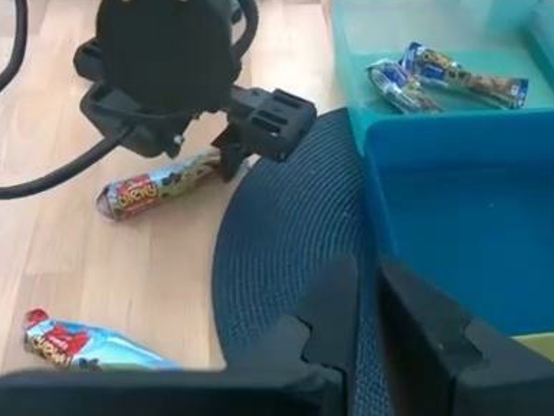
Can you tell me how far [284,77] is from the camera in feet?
1.716

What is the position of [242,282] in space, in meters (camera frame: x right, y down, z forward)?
(-0.026, 0.060, 0.375)

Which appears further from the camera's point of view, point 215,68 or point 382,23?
point 382,23

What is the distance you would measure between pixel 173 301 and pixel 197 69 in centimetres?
19.6

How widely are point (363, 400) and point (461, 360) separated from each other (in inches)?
11.42

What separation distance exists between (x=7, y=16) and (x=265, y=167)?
39.3 cm

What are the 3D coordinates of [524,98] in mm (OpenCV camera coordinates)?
(271, -120, 481)

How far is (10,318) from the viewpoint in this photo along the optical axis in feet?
1.186

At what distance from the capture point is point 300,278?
0.377 meters

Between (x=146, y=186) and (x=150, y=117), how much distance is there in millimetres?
129

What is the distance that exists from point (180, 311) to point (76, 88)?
0.287m

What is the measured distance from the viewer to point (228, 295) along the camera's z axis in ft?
1.211

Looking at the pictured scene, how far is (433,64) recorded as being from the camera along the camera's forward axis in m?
0.487

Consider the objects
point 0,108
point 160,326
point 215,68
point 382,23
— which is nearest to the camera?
point 215,68

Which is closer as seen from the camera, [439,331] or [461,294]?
[439,331]

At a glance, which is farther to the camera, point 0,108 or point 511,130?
point 0,108

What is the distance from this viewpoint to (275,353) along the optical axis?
62 mm

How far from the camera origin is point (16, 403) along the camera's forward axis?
0.116 ft

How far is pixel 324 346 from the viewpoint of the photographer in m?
0.064

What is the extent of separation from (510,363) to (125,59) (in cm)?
22.9

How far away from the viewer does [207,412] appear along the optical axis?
34 mm

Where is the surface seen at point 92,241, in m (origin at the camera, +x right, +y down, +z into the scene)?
(-0.152, 0.027, 0.400)

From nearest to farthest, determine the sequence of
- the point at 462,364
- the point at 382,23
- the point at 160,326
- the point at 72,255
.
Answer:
the point at 462,364
the point at 160,326
the point at 72,255
the point at 382,23
